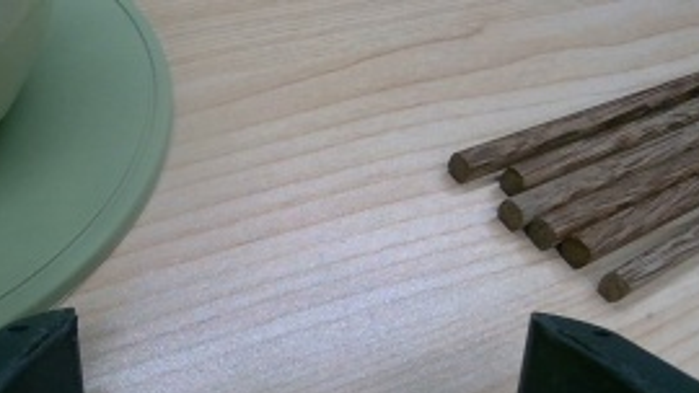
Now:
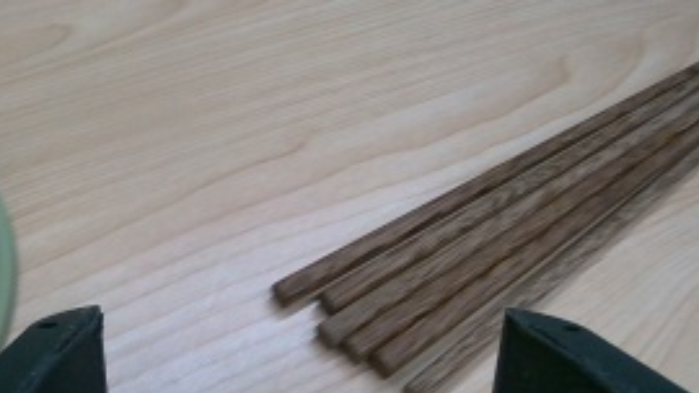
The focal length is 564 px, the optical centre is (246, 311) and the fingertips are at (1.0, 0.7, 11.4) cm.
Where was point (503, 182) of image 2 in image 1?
out of view
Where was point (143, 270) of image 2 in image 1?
[306, 128]
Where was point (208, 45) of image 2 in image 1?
out of view
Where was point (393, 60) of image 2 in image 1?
out of view
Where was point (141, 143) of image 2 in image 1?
[304, 10]
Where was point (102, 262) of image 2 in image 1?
[261, 116]
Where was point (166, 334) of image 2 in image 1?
[329, 193]
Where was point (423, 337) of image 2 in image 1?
[629, 226]
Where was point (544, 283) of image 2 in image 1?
out of view
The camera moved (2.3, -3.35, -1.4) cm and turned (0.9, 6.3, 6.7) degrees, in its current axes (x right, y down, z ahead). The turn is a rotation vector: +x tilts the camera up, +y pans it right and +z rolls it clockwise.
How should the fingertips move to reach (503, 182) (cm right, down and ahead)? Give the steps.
Match in image 1: out of view, so can't triangulate
Estimated depth ≈ 19.1 cm
Right of the camera = (x - centre x) · depth / focal length = (503 - 246) · 19.1 / 564 = 8.7 cm
Down from the camera = (y - centre y) · depth / focal length = (182 - 311) · 19.1 / 564 = -4.4 cm
From the fingertips = (right, down, depth) - fingertips = (8.7, -4.4, 19.1) - (1.0, 0.7, 11.4) = (7.7, -5.1, 7.7) cm
Between the fingers? no
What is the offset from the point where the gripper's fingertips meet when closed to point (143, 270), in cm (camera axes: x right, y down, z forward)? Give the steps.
Match in image 1: (306, 128)
Lens distortion: small
Corrected for the turn = (306, 128) rotated by (-0.9, -6.3, -6.7) degrees = (223, 136)
Parallax in y = 136 - 270 = -134 px
Pixels from centre = 136 - 311 = -175 px
Depth = (focal length · move down - pixels from centre · move ahead) / parallax = (564 · (-3.35) - (-175) · (-1.4)) / (-134) = (-1889.4 - 245) / (-134) = -2134.4 / (-134) = 15.9 cm
Right of the camera = (x - centre x) · depth / focal length = (143 - 246) · 15.9 / 564 = -2.9 cm
Down from the camera = (y - centre y) · depth / focal length = (270 - 311) · 15.9 / 564 = -1.2 cm
From the fingertips = (right, down, depth) - fingertips = (-2.9, -1.2, 15.9) - (1.0, 0.7, 11.4) = (-3.9, -1.9, 4.5) cm
Between the fingers? no
